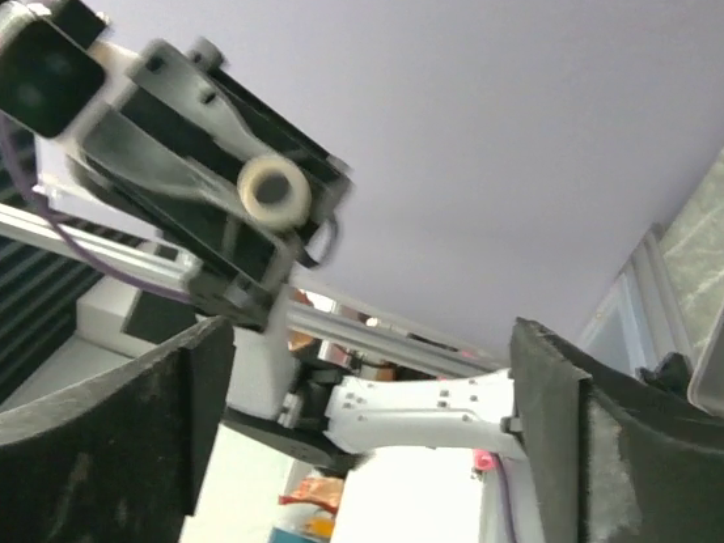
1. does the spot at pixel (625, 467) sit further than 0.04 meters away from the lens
Yes.
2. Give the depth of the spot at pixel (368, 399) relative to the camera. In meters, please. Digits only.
0.531
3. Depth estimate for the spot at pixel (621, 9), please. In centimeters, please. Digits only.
53.3
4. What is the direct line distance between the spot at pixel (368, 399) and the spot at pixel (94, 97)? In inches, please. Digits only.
14.2
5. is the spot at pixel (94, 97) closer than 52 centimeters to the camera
Yes.
